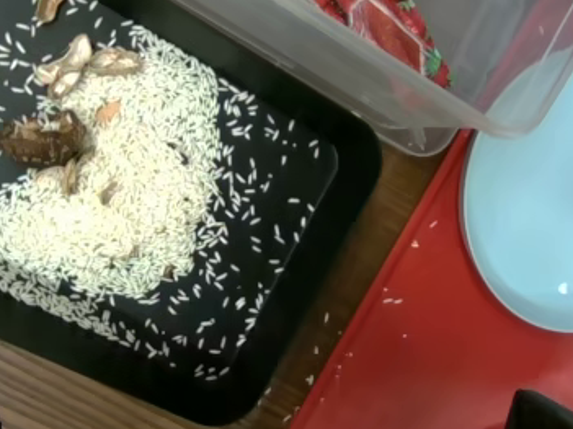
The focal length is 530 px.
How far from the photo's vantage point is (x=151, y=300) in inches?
12.07

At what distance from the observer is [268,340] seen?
0.31 meters

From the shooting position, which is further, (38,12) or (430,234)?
(430,234)

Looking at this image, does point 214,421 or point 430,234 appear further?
point 430,234

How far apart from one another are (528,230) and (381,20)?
178mm

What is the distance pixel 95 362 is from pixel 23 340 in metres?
0.04

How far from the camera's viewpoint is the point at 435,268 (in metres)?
0.35

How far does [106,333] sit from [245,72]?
170 mm

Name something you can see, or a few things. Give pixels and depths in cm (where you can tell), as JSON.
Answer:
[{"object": "red tray", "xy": [415, 361], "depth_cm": 35.6}, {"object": "black bin", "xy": [268, 327], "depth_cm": 31.7}, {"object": "clear bin", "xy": [513, 17]}]

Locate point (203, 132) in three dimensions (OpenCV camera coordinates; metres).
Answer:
(-0.048, -0.047, 0.305)

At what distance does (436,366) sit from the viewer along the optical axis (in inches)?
14.19

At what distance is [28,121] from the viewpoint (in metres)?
0.28

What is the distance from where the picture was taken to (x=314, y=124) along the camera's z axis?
31.6 centimetres

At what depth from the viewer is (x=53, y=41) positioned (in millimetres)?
279

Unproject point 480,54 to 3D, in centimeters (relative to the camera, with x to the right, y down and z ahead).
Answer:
(11.9, -9.8, 33.5)

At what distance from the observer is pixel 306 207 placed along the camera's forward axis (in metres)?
0.33

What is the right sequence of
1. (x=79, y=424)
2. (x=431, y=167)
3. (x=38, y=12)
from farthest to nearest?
(x=431, y=167)
(x=79, y=424)
(x=38, y=12)

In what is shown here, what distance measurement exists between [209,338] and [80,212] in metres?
0.11
